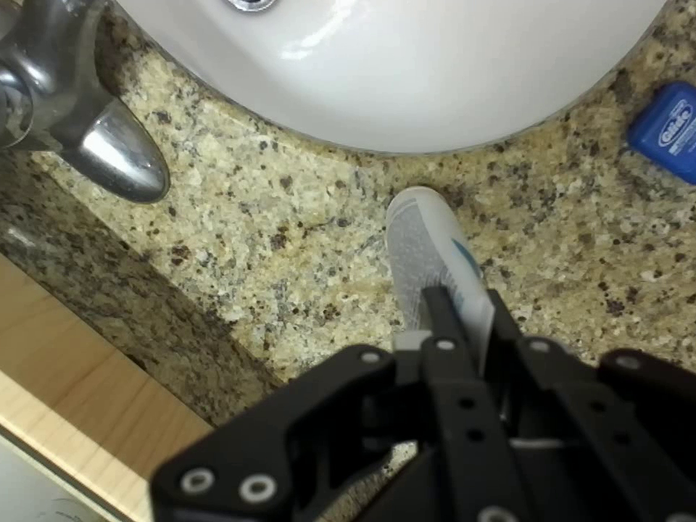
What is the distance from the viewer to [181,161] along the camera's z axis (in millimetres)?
337

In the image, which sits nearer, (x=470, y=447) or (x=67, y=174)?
(x=470, y=447)

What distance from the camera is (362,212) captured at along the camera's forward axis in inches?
13.23

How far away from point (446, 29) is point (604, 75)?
3.56 inches

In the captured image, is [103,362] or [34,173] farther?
[34,173]

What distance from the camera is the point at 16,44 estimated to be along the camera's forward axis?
0.260m

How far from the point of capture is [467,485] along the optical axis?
0.241 ft

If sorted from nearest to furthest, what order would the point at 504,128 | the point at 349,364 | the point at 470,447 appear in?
1. the point at 470,447
2. the point at 349,364
3. the point at 504,128

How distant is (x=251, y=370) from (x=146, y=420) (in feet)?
0.340

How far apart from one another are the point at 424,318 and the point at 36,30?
0.230 metres

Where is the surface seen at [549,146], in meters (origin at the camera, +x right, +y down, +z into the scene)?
(0.118, -0.067, 0.306)

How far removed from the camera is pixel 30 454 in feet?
0.791

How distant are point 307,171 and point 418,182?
6.9 cm

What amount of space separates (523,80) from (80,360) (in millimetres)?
279

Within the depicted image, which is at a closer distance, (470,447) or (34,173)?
(470,447)

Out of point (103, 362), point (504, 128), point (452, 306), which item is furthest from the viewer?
point (504, 128)

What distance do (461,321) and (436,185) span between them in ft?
0.623

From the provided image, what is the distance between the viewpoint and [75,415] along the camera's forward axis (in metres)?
0.253

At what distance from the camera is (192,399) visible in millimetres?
314

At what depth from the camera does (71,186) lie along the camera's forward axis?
13.82 inches

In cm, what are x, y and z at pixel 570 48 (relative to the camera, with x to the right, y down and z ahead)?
(12.1, -11.6, 28.6)

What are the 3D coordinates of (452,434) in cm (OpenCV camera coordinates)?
(1.7, 2.9, 8.8)

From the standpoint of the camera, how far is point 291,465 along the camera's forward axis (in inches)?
3.59
